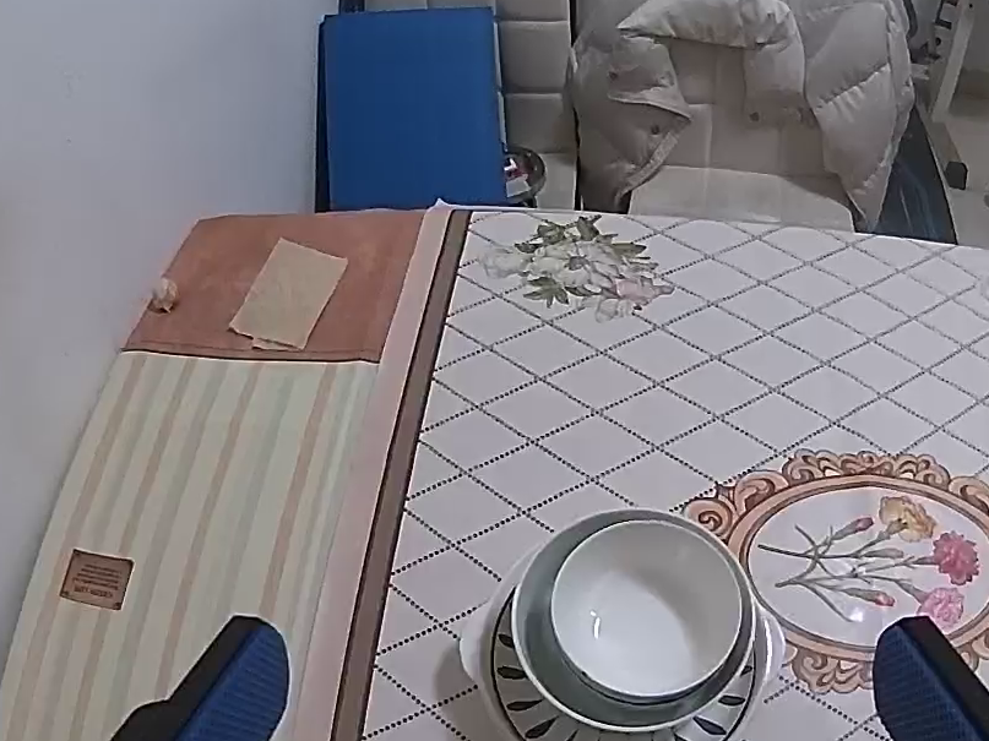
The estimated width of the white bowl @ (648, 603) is 12 centimetres.
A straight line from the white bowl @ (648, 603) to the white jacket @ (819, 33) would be 105 centimetres long.
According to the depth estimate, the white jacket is 110 centimetres from the camera.
